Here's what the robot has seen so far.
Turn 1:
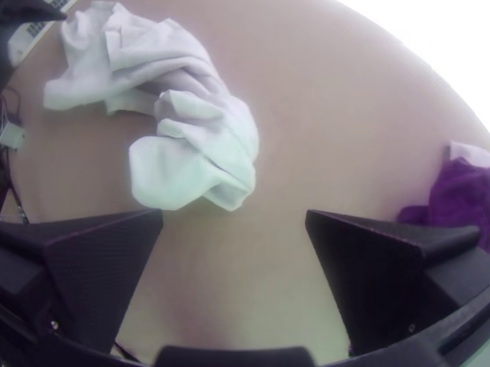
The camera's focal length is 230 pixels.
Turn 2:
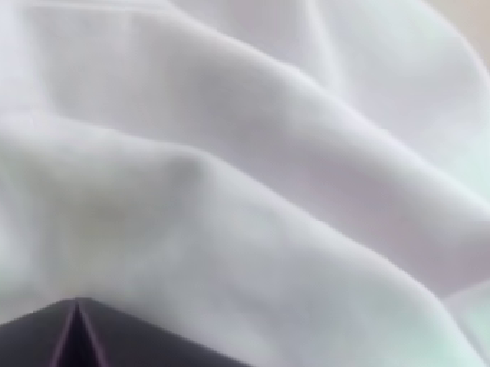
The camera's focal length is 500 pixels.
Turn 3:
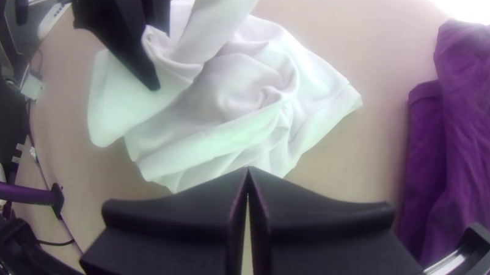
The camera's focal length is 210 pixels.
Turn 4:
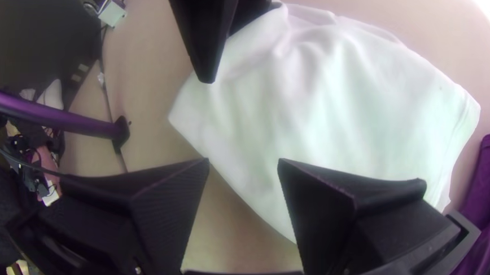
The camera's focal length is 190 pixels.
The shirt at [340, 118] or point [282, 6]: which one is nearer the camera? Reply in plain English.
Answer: The shirt at [340, 118] is in front.
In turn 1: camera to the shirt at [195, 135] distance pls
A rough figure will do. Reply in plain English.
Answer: The shirt at [195, 135] sits about 8 in away.
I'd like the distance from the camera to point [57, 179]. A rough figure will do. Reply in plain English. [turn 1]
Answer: About 13 in.
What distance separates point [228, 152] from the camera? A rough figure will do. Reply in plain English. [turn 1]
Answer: Depth: 8 in.
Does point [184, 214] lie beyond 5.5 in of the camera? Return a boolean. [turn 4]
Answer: False
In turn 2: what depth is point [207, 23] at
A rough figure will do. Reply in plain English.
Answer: 6 in.
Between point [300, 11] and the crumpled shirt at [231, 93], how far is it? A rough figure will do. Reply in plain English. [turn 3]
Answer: Around 8 in, point to point.
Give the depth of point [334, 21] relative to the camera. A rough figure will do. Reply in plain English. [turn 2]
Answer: The depth is 6 in.
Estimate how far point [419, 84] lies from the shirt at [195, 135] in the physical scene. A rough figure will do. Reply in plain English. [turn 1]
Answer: Roughly 16 in in a straight line.
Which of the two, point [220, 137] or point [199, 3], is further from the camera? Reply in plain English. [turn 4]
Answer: Point [220, 137] is further.
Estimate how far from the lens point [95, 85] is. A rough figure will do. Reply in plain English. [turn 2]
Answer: I'd say 6 in.
